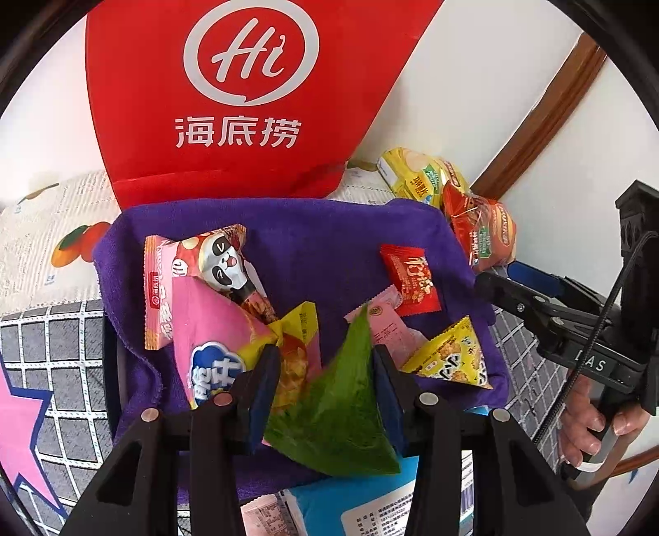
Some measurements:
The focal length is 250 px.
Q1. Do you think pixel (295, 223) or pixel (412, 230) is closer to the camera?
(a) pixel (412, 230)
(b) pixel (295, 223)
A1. b

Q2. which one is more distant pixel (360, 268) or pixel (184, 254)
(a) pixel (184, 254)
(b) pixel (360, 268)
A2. b

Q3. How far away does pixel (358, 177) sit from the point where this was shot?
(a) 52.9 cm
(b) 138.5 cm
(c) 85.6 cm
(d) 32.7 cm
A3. d

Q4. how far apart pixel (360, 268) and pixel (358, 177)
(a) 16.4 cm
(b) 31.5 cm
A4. a

